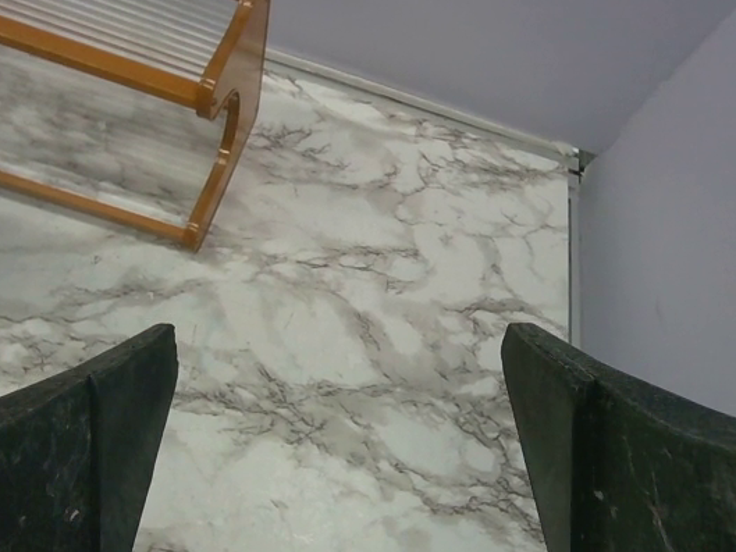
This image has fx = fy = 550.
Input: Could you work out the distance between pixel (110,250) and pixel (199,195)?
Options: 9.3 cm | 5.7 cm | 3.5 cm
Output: 9.3 cm
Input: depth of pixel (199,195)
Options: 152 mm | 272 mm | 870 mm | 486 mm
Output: 486 mm
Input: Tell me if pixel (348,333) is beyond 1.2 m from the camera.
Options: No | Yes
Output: No
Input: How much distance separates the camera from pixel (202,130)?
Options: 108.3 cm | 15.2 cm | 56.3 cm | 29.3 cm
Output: 56.3 cm
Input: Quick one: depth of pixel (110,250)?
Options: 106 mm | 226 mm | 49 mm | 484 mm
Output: 484 mm
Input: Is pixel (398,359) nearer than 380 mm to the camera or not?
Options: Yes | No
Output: No
